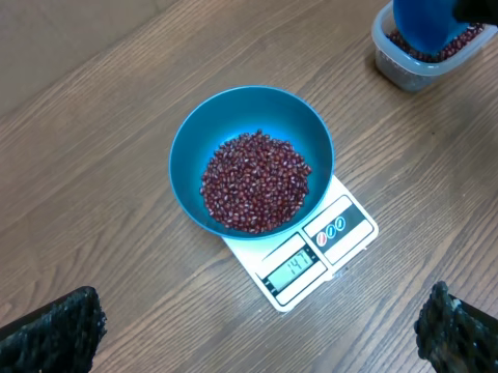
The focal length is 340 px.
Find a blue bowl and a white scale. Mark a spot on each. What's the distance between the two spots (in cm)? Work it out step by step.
Blue bowl: pixel (250, 108), depth ≈ 39.0 cm
White scale: pixel (292, 260), depth ≈ 38.7 cm
Difference in the image plane ≈ 18.2 cm
Depth difference = 39.0 − 38.7 = 0.3 cm
Total distance = √(difference in the image plane² + depth difference²) = √(18.2² + 0.3²) = 18.2 cm
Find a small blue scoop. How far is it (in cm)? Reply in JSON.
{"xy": [427, 25], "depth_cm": 37.4}
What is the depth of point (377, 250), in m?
0.40
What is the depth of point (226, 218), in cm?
37.0
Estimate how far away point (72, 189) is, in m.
0.45
